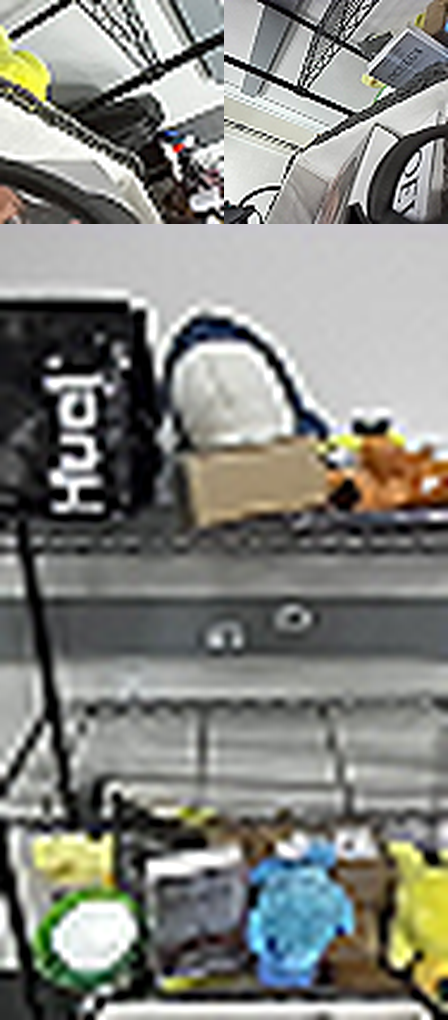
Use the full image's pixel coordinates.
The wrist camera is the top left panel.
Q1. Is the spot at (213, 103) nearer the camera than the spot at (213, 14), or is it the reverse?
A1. the spot at (213, 14)

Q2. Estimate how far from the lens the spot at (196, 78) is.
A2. around 172 cm

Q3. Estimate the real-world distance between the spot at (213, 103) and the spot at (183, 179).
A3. around 42 cm

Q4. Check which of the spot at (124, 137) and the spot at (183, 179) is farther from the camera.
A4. the spot at (183, 179)

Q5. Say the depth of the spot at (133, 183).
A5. around 52 cm

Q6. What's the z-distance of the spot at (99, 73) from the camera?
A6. around 149 cm

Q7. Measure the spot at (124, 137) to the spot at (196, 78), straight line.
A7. around 68 cm

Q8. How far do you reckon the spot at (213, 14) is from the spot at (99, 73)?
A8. around 45 cm

